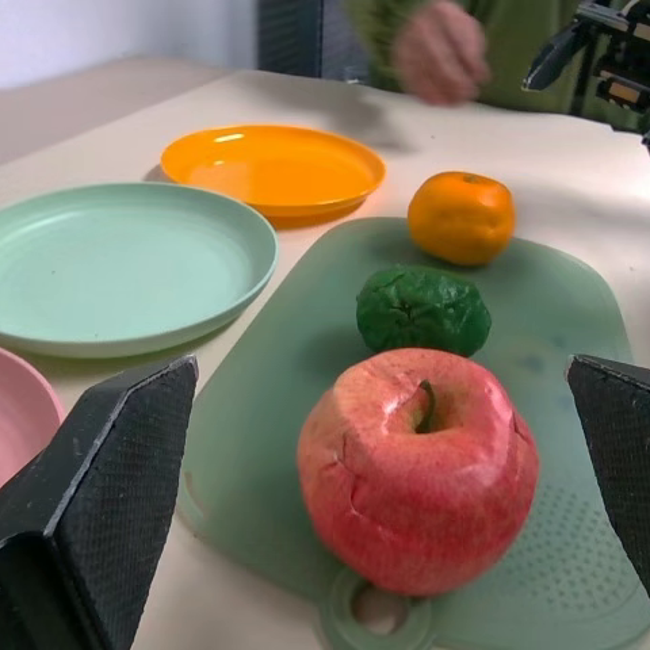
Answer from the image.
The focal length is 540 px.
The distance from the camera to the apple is 5.9 inches.
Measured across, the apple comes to 2.8 inches.
